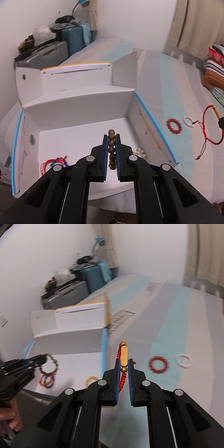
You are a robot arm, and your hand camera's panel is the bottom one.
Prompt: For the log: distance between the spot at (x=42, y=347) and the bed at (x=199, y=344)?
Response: 74.8 cm

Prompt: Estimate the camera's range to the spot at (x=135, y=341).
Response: 45.3 cm

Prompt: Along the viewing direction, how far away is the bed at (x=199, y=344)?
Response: 37.4 cm

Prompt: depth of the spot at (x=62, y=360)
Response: 42.9 cm

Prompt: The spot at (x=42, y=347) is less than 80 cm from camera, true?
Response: yes

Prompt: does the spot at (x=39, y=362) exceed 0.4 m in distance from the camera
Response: no

